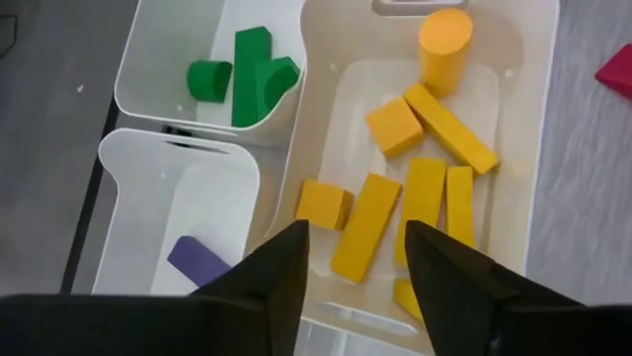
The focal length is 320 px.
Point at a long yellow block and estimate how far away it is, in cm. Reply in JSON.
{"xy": [362, 231], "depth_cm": 22.6}
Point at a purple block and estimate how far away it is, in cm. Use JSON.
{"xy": [192, 257], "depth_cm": 26.8}
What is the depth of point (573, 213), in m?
0.206
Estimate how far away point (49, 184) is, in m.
1.634
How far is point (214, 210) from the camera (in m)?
0.285
